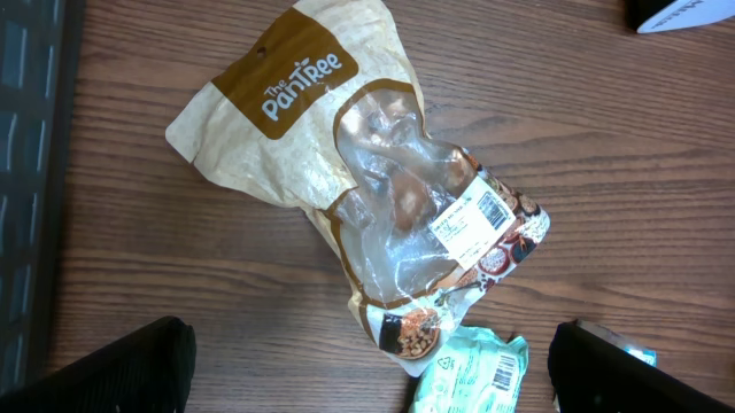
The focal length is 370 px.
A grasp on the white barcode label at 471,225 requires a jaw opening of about 2 in.
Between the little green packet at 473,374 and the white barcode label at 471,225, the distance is 4 in.
